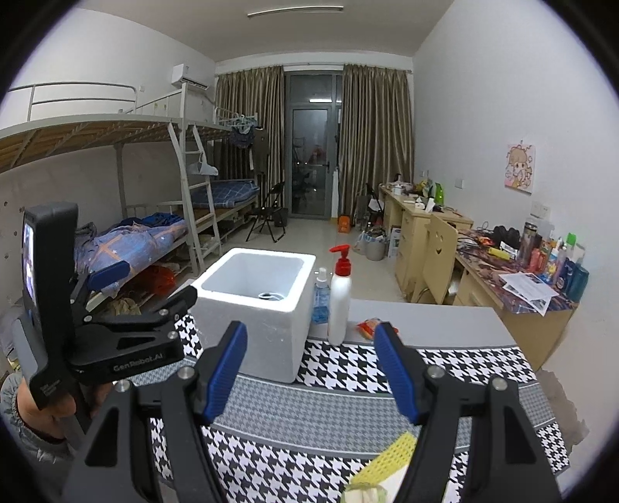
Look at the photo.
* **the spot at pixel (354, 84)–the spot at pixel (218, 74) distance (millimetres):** 2425
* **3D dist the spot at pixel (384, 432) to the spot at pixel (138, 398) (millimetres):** 340
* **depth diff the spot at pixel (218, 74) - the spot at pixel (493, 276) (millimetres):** 2288
